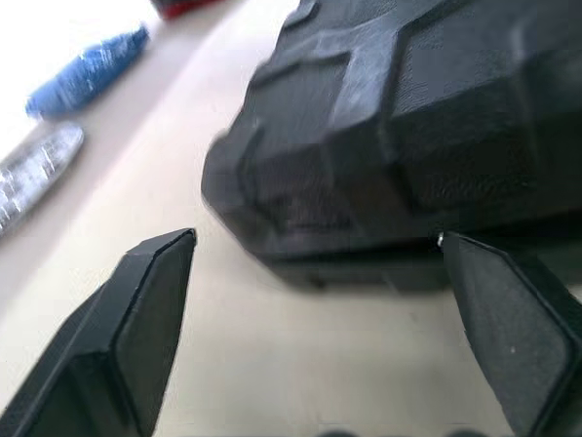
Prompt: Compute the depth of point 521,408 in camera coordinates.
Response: approximately 72 mm

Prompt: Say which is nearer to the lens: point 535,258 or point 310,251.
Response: point 535,258

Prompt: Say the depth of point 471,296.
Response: approximately 88 mm

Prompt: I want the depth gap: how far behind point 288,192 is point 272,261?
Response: approximately 25 mm

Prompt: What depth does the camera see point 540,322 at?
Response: approximately 65 mm

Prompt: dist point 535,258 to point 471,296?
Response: approximately 17 mm

